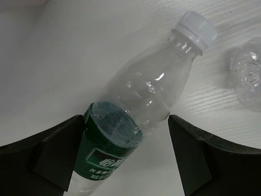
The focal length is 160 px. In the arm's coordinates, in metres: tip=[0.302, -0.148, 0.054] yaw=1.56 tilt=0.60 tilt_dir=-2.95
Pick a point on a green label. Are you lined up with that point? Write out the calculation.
Green label: at (95, 148)
Where the gripper would land if lowered vertically: (125, 117)
Gap right in the image ≈ -0.024 m
Gap up in the image ≈ -0.021 m
Image right, in the arm's axes = (cos(yaw), sin(yaw)) = (cos(1.56), sin(1.56)) = (0.011, 1.000)
Image up, in the arm's axes = (-sin(yaw), cos(yaw)) = (-1.000, 0.011)
Move = gap right × image right + gap up × image up = -0.024 × (0.011, 1.000) + (-0.021) × (-1.000, 0.011) = (0.021, -0.024) m
Target = tip + move = (0.302, -0.148) + (0.021, -0.024) = (0.323, -0.172) m
Distance to move = √(0.021² + (-0.024)²) = 0.032 m
Lined up (within 0.02 m)? 0.032 ≥ 0.02, so no
